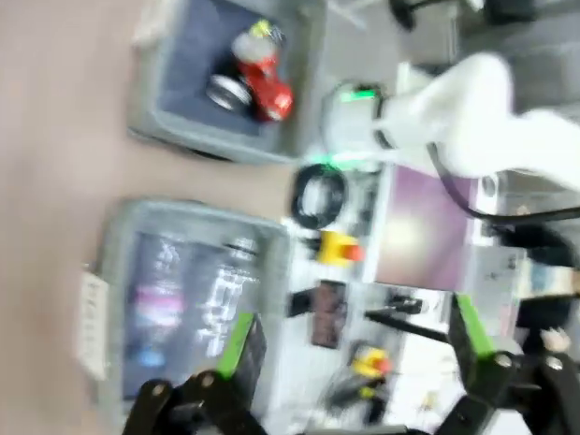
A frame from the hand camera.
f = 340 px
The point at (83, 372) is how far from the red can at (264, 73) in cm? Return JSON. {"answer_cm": 44.0}
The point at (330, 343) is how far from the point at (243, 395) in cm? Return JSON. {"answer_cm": 61.1}
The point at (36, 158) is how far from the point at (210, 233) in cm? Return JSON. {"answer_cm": 23.9}
